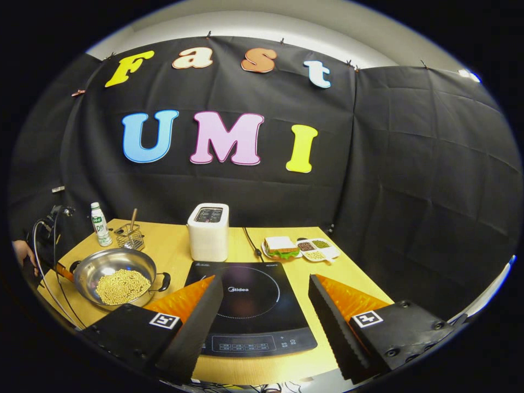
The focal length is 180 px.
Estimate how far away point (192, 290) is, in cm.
10.9
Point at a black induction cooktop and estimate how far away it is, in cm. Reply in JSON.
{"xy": [260, 328], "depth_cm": 25.3}
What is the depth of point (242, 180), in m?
0.926
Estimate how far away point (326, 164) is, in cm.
102.0
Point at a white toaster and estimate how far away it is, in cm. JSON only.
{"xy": [207, 224], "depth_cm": 51.6}
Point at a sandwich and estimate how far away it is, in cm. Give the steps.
Location: (282, 250)
Edge pixels: (265, 248), (298, 248)
Apparent span = 298 - 265 = 33 px
Physical span: about 11.9 cm
Distance from the camera = focal length * physical span / apparent span = 180 * 11.9 / 33 = 64.9 cm
